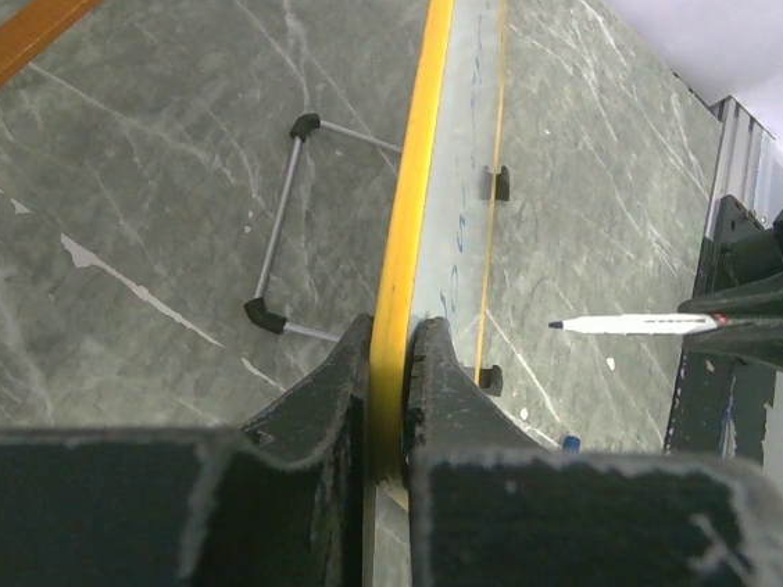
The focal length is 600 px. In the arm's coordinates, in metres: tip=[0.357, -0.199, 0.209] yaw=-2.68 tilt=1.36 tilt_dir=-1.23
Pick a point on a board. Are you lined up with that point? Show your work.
Board: pixel (428, 246)
Spot straight below the gripper: (216, 435)
Error right in the image ~ -0.006 m (measured in the arm's xy plane; from this camera angle, the point appears right of the landing spot)
Error up in the image ~ 0.011 m
Image right, in the arm's axes = (cos(yaw), sin(yaw)) = (cos(-2.68), sin(-2.68)) = (-0.895, -0.445)
Image up, in the arm's axes = (-sin(yaw), cos(yaw)) = (0.445, -0.895)
Move = error right * image right + error up * image up = -0.006 * (-0.895, -0.445) + 0.011 * (0.445, -0.895) = (0.010, -0.007) m
New position = tip + move = (0.357, -0.199) + (0.010, -0.007) = (0.367, -0.206) m
Length of the move = sqrt(0.010**2 + (-0.007)**2) = 0.012 m
Lined up (within 0.02 m)? 0.012 < 0.02, so yes
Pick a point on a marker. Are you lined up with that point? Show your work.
Marker: pixel (628, 324)
Spot straight below the gripper: (216, 435)
Error right in the image ~ 0.152 m
Error up in the image ~ 0.046 m
Image right, in the arm's axes = (cos(yaw), sin(yaw)) = (cos(-2.68), sin(-2.68)) = (-0.895, -0.445)
Image up, in the arm's axes = (-sin(yaw), cos(yaw)) = (0.445, -0.895)
Move = error right * image right + error up * image up = 0.152 * (-0.895, -0.445) + 0.046 * (0.445, -0.895) = (-0.116, -0.109) m
New position = tip + move = (0.357, -0.199) + (-0.116, -0.109) = (0.241, -0.308) m
Length of the move = sqrt((-0.116)**2 + (-0.109)**2) = 0.159 m
Lined up (within 0.02 m)? 0.159 >= 0.02, so no
